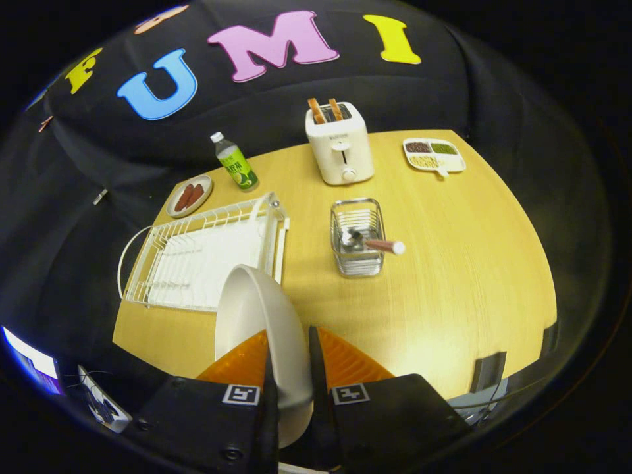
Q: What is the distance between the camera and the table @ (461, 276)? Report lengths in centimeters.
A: 28.9cm
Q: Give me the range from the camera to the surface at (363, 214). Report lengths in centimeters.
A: 36.9cm
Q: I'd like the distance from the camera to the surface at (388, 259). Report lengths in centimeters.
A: 35.3cm
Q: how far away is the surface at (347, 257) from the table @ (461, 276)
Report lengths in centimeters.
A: 19.9cm
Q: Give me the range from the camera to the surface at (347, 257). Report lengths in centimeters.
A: 31.2cm
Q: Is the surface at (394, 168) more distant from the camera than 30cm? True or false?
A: True
